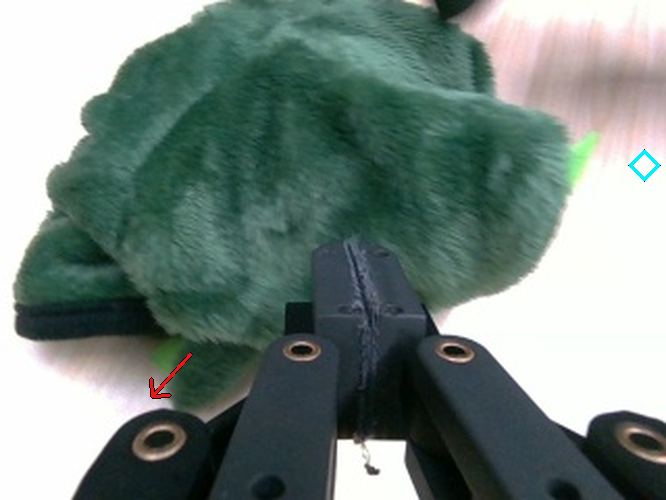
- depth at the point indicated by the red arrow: 5 inches
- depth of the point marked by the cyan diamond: 9 inches
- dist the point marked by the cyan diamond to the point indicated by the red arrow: 10 inches
